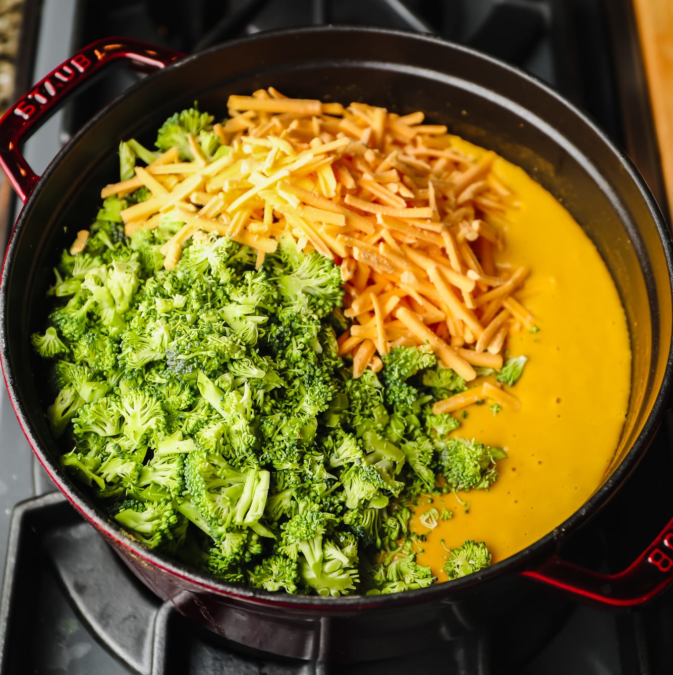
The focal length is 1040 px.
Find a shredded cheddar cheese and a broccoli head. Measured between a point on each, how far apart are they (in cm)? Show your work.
Shredded cheddar cheese: pixel (356, 222), depth ≈ 43.6 cm
Broccoli head: pixel (467, 559), depth ≈ 40.1 cm
Difference in the image plane ≈ 14.1 cm
Depth difference = 43.6 - 40.1 = 3.5 cm
Straight-line distance = sqrt(difference in the image plane^2 + depth difference^2) = sqrt(14.1^2 + 3.5^2) = 14.5 cm
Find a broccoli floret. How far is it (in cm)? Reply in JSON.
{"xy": [226, 493], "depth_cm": 37.9}
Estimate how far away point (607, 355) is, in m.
0.453
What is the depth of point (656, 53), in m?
0.545
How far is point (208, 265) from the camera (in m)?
0.414
